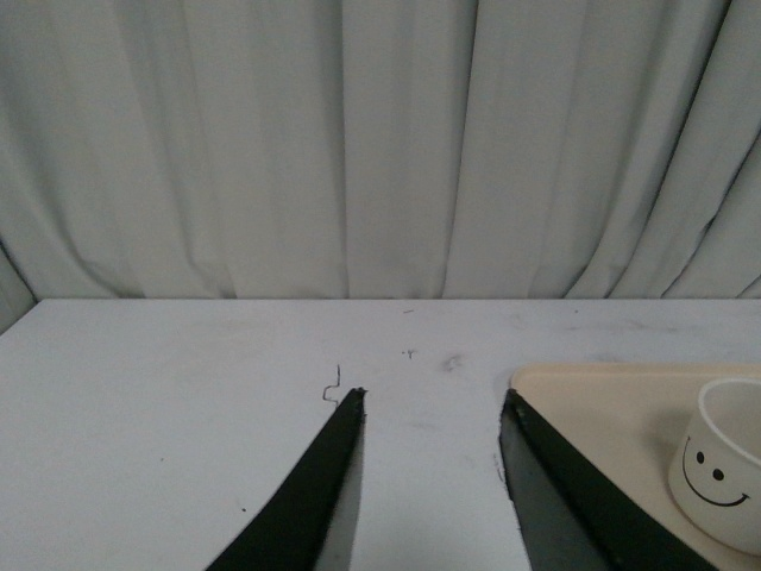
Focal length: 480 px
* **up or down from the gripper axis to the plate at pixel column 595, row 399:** down
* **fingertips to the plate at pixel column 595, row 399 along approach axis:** 26.8 cm
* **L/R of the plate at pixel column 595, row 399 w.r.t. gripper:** right
